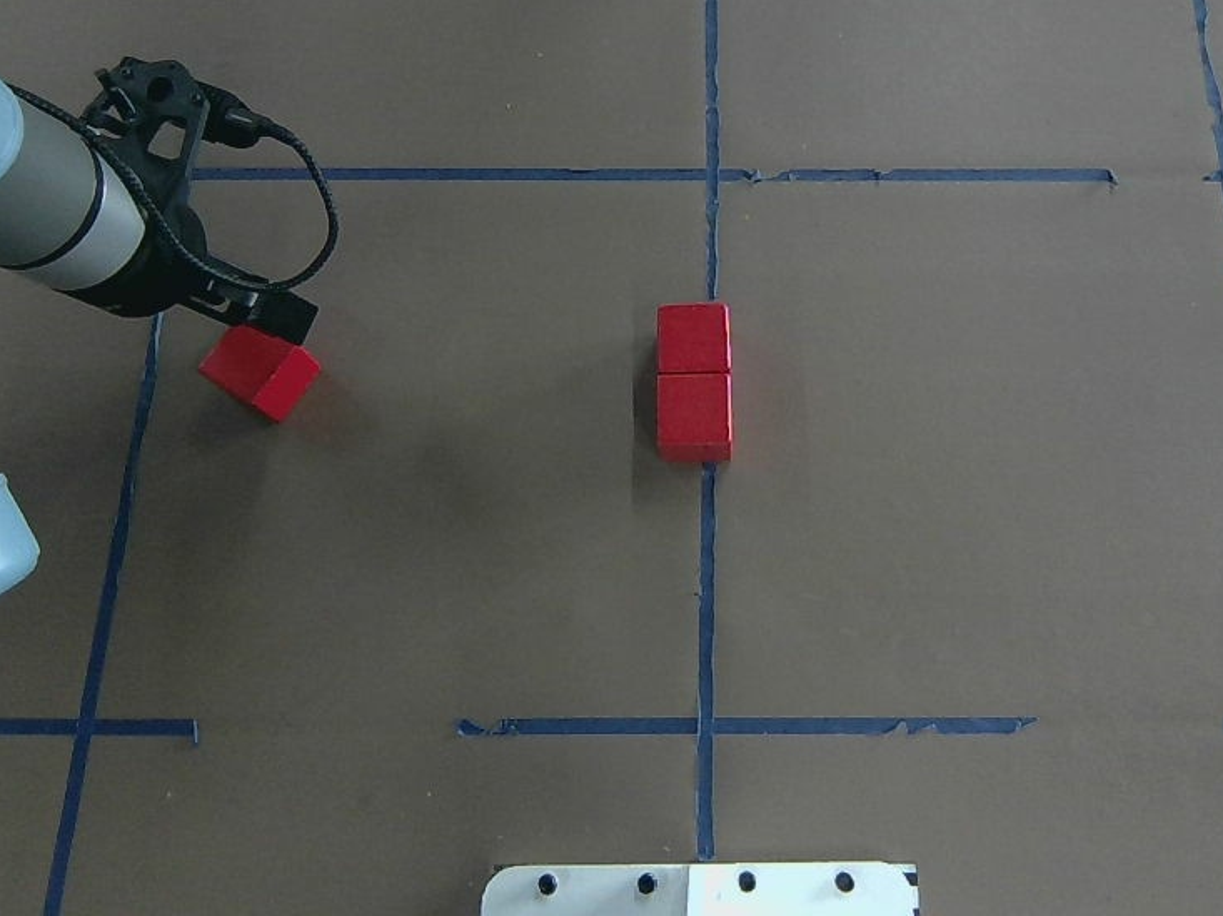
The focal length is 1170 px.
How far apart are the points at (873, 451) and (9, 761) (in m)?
0.59
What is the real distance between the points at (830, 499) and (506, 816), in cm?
29.1
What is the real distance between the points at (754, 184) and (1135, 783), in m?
0.49
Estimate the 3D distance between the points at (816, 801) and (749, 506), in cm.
19.3
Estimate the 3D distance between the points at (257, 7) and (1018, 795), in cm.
82.0
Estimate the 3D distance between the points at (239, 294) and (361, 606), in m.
0.24
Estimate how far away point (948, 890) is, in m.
0.72
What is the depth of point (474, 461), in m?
0.82
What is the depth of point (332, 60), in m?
0.93
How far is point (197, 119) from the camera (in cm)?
62.9
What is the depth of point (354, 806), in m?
0.74
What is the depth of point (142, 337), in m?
0.85
